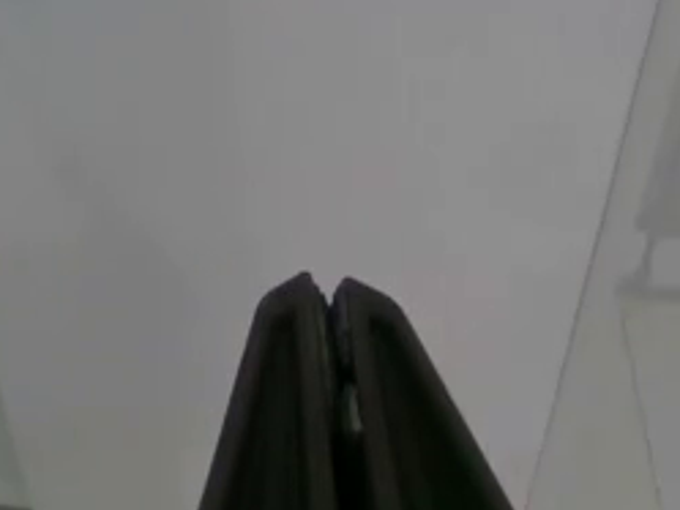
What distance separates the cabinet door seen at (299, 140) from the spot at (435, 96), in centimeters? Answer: 8.0 centimeters.
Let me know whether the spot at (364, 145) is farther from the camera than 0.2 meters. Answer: Yep.
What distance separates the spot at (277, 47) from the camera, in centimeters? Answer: 48.3 centimeters.
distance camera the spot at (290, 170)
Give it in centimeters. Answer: 52.3 centimeters.
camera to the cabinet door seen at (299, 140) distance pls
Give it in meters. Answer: 0.512 meters.
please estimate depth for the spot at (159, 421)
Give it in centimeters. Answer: 66.2 centimeters.
